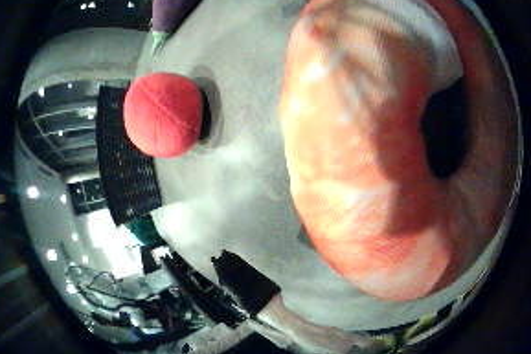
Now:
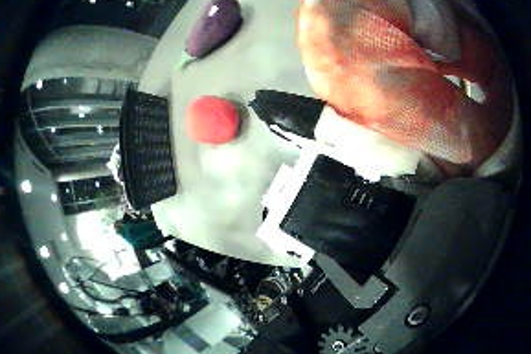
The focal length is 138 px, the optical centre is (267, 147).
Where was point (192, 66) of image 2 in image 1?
[164, 46]
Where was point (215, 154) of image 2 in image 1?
[187, 163]
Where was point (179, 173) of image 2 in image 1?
[161, 182]
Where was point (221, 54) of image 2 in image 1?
[192, 20]
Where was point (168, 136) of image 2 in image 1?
hidden
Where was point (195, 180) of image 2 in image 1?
[173, 195]
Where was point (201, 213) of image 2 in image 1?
[185, 234]
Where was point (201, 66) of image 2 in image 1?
[172, 43]
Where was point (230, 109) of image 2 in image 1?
[178, 87]
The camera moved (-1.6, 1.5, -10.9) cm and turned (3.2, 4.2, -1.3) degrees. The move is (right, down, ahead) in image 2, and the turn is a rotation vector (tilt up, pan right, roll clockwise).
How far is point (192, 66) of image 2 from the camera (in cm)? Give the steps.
Same point in image 1: (164, 46)
Lens distortion: too large to triangulate
Estimated depth ≈ 29.7 cm
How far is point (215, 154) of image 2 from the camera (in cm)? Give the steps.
Same point in image 1: (187, 163)
Lens distortion: too large to triangulate
Estimated depth ≈ 25.8 cm
